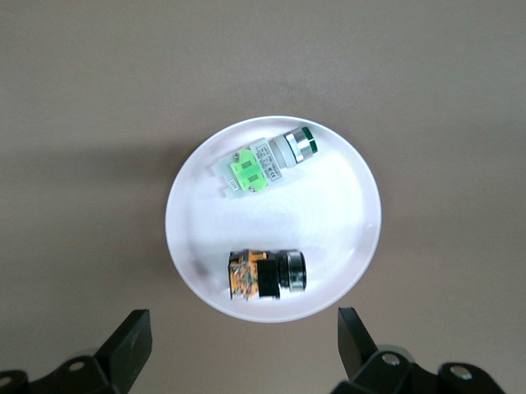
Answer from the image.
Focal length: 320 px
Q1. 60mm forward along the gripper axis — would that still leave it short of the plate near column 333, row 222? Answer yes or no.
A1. Yes.

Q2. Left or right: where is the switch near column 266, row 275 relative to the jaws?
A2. right

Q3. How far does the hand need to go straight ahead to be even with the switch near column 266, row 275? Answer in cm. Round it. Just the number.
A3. 10

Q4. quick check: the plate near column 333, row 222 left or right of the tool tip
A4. right

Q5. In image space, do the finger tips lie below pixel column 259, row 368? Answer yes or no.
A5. No.

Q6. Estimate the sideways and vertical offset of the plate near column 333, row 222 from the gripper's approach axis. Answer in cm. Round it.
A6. right: 7 / up: 2

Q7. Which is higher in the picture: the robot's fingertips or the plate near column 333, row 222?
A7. The plate near column 333, row 222.

